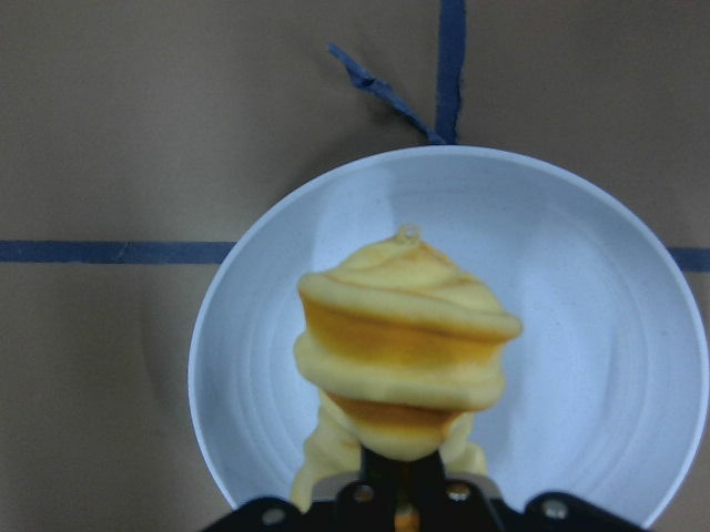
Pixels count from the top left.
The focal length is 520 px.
Do the fingers need to come up or go down in the wrist cam's view to aim at the plate @ (577, 333)?
up
Give the straight-line distance between the bread @ (405, 344) and the tool tip. (Unit: inches)
approx. 2.1 inches
Do I correct left or right to get aligned with the plate @ (577, 333)?
right
what is distance of the plate @ (577, 333) to the camera
(Unit: inches)
approx. 8.5 inches
